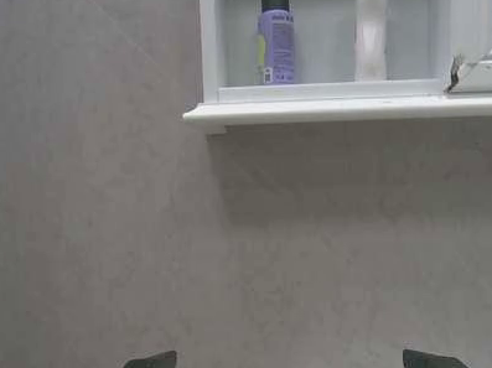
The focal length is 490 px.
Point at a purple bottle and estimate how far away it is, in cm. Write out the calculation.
Location: (276, 21)
Edges: (258, 35), (294, 35)
Size in the image = 294 − 258 = 36 px
Actual size ≈ 4.2 cm
Distance = focal length × actual size ÷ size in the image = 490 × 4.2 ÷ 36 = 57.2 cm
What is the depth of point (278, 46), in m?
0.56
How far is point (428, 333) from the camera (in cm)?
66.4
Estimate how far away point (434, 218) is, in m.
0.64
